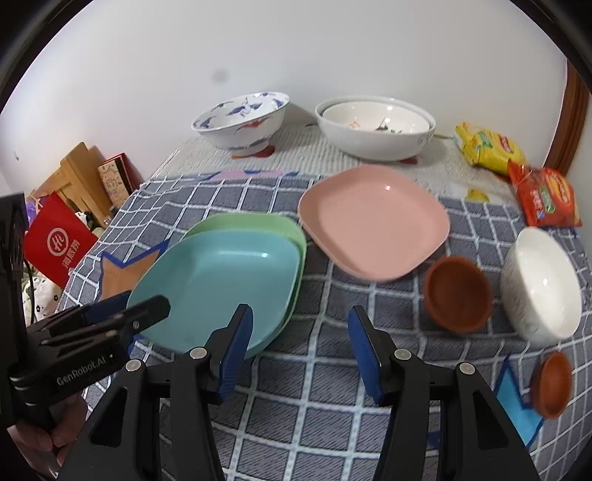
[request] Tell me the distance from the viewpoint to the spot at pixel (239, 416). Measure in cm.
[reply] 14.3 cm.
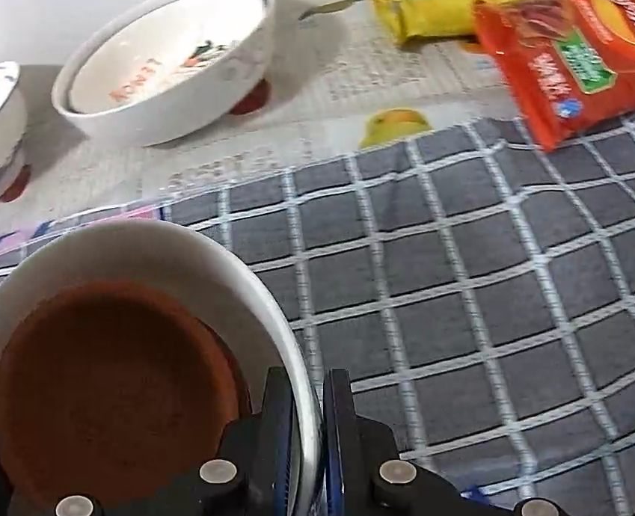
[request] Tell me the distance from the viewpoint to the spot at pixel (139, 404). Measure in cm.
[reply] 11.5 cm.
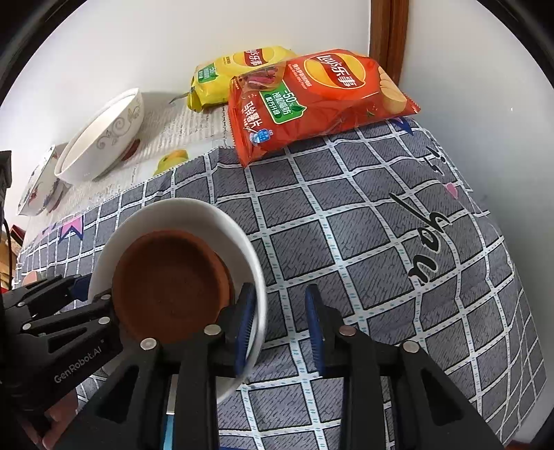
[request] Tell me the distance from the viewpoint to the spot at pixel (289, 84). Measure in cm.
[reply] 16.3 cm.
